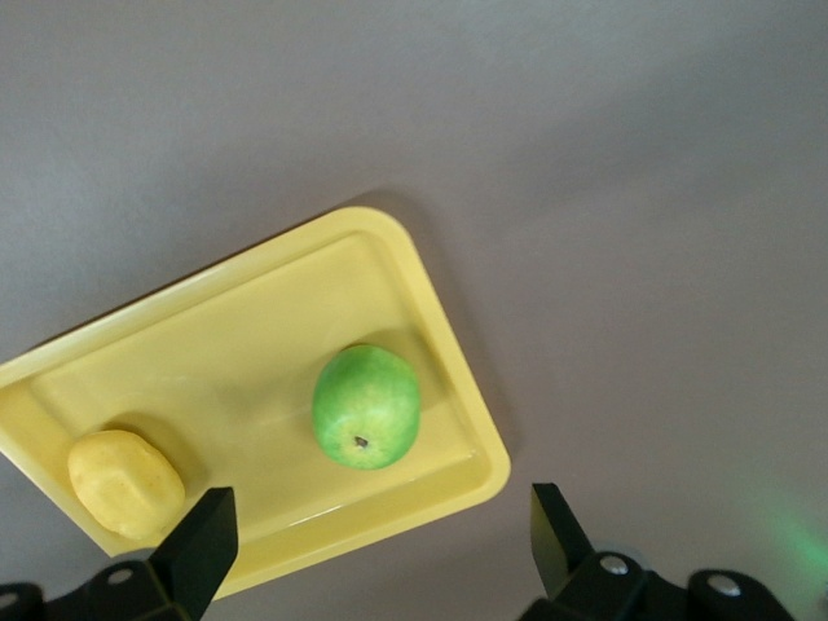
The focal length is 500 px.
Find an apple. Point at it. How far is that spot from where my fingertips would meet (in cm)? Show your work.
Where the fingertips would meet: pixel (384, 494), depth ≈ 16.4 cm
Apple: pixel (366, 395), depth ≈ 32.1 cm
Ahead = object depth - fingertip depth = 32.1 - 16.4 = 15.7 cm
Right of the fingertips ≈ -2.1 cm
Down from the fingertips ≈ -0.7 cm
Distance = sqrt(ahead^2 + right^2 + down^2) = sqrt(15.7^2 + (-2.1)^2 + (-0.7)^2) = 15.9 cm
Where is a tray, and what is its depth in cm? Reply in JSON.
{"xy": [205, 368], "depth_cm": 37.3}
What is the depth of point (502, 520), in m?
0.465
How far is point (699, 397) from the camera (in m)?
0.419
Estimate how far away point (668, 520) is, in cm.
47.9
